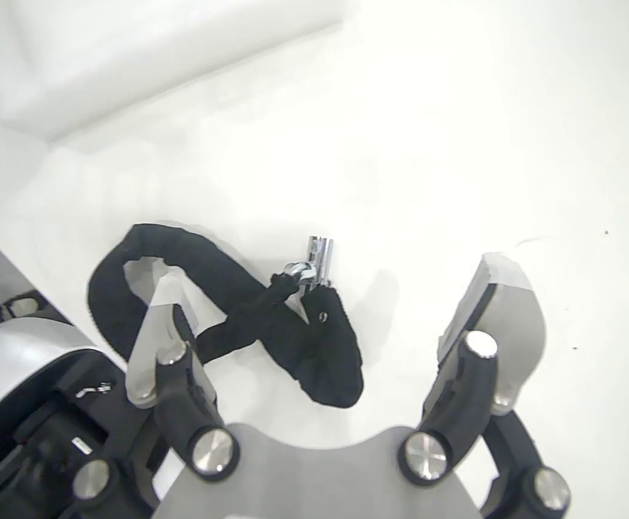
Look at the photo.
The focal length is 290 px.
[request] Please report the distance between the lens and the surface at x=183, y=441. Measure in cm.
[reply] 6.7 cm
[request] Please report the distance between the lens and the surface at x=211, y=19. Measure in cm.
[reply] 17.7 cm
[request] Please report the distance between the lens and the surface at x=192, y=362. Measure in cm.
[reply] 8.6 cm
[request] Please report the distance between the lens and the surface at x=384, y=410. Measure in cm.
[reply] 23.1 cm
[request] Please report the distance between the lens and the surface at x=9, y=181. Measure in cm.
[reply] 20.6 cm
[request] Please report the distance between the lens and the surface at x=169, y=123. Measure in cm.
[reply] 20.9 cm
